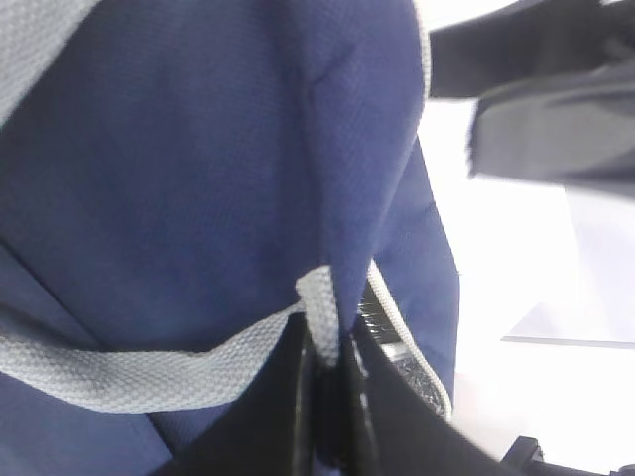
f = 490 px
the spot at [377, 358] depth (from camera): 3.7 inches.
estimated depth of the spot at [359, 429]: 3.0 inches.
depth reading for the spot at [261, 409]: 3.0 inches.
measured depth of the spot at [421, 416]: 3.0 inches.
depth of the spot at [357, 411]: 3.2 inches.
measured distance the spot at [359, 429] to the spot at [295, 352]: 0.9 inches.
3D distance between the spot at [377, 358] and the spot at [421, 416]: 0.8 inches.
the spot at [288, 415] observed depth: 3.0 inches.
